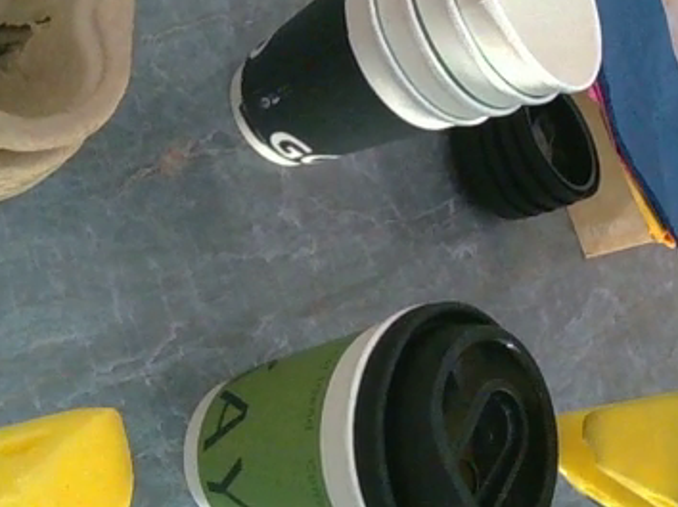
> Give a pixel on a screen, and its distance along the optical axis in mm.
Screen not found.
> How should I move, left or right, to get my gripper in line with the cup at (374, 440)?
left
